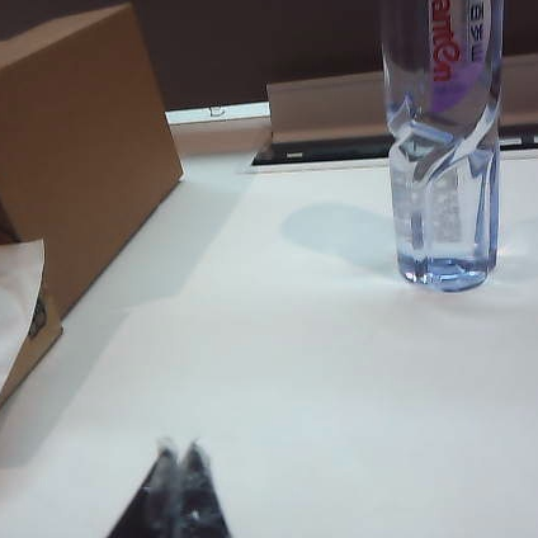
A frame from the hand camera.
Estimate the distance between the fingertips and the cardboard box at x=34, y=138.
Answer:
346 mm
